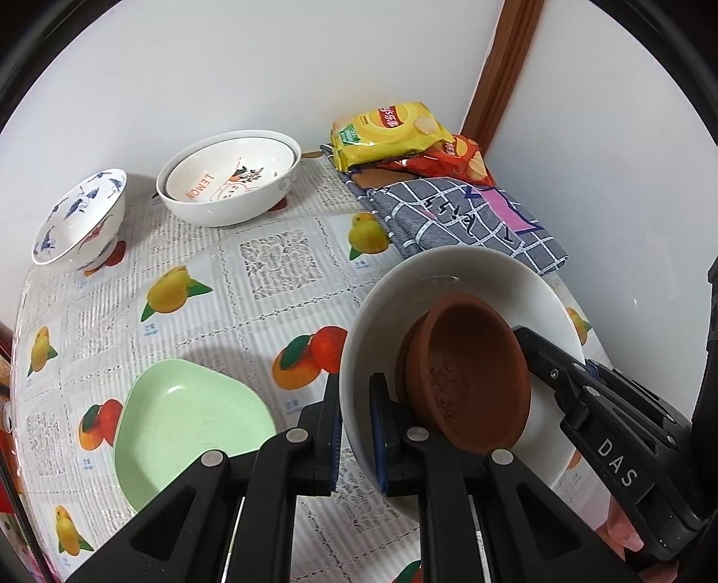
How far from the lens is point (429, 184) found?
345 mm

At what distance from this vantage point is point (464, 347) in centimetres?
12.8

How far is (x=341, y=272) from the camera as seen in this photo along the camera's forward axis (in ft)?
0.99

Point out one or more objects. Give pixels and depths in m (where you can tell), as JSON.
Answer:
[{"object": "white bowl marked LEMON", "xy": [225, 180], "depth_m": 0.346}, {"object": "fruit-printed tablecloth", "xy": [269, 269], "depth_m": 0.291}, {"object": "tilted blue-and-white patterned bowl", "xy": [76, 220]}, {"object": "folded grey checked cloth", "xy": [467, 220], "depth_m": 0.343}, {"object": "yellow crisp packet", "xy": [391, 135], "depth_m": 0.347}, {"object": "larger white bowl", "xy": [234, 211], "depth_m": 0.269}]

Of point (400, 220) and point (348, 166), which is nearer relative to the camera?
point (400, 220)

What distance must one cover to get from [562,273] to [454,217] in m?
0.35

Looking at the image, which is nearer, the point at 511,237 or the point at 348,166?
the point at 511,237

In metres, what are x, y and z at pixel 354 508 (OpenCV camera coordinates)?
(0.000, 0.163, 0.186)

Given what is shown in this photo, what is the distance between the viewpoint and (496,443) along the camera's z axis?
106 millimetres

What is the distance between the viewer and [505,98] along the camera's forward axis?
0.40 meters

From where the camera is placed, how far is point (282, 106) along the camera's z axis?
0.34 metres

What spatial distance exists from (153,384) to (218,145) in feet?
1.15

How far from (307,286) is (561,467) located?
0.879 ft

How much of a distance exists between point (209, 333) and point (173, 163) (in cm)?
26.2

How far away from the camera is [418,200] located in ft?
1.09

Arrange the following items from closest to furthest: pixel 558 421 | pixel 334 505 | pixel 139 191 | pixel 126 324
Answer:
1. pixel 558 421
2. pixel 334 505
3. pixel 126 324
4. pixel 139 191

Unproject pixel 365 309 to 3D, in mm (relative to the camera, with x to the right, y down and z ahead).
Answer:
(4, -1, 99)

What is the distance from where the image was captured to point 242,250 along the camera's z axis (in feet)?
0.95
